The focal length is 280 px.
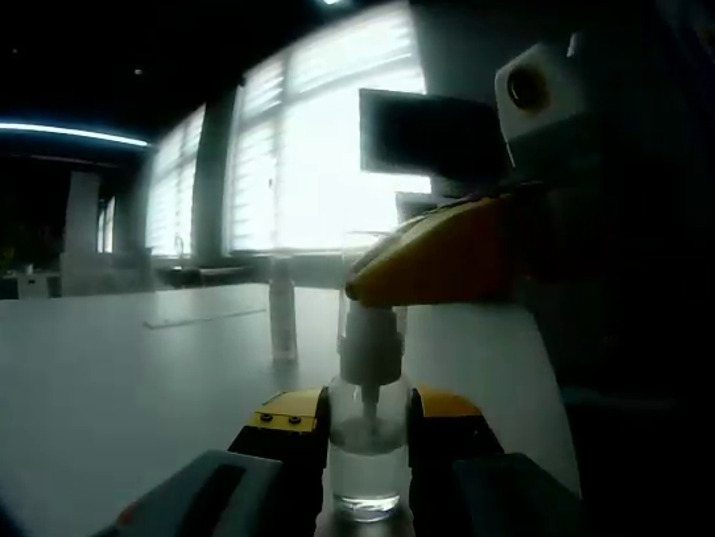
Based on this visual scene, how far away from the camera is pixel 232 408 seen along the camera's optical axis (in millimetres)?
188

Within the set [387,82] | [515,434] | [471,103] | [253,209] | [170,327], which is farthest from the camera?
[253,209]

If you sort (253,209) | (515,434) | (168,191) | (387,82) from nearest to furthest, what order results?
(515,434) → (387,82) → (253,209) → (168,191)

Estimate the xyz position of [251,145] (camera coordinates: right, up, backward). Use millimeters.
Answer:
(-886, 1027, -2077)

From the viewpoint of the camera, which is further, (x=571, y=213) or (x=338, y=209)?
(x=338, y=209)

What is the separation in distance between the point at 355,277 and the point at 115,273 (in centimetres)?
120.9

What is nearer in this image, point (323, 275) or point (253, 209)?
point (323, 275)

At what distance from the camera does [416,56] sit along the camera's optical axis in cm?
132.9

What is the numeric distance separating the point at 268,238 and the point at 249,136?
0.96 m

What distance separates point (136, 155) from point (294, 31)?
11.401ft

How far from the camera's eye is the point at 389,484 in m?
0.09

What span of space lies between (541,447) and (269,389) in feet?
0.73

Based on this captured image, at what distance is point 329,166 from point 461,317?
1.40 meters

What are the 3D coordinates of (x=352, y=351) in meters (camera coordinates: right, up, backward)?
(-0.001, -0.027, -0.090)

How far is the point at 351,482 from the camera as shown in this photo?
8.9 cm

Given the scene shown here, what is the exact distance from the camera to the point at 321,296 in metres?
0.89

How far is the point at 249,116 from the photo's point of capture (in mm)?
2103

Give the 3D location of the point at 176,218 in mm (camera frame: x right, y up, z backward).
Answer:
(-2117, 586, -2758)

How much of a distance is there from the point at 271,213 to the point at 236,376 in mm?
1831

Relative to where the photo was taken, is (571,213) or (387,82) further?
(387,82)

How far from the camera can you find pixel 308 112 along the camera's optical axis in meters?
1.76

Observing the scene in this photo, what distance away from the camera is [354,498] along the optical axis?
9.0 centimetres

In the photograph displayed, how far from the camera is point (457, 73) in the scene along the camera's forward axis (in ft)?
3.84
